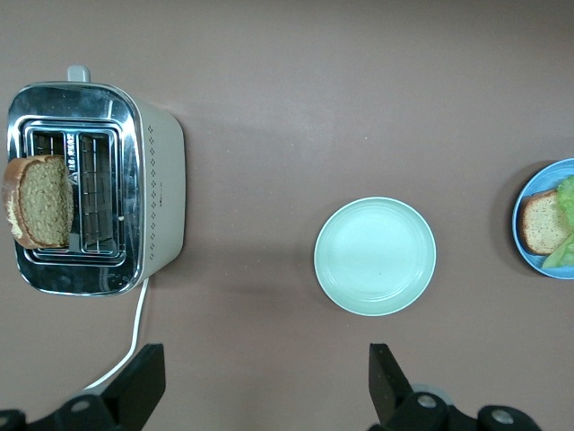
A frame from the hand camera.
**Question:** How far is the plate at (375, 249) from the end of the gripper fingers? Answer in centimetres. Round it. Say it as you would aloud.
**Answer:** forty-four centimetres

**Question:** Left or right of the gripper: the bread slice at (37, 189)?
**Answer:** left

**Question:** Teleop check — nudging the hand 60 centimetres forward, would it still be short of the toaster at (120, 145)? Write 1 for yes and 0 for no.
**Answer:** 0

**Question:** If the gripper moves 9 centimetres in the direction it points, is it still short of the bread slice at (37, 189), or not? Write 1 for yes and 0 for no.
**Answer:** 1

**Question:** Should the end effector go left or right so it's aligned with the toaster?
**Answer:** left

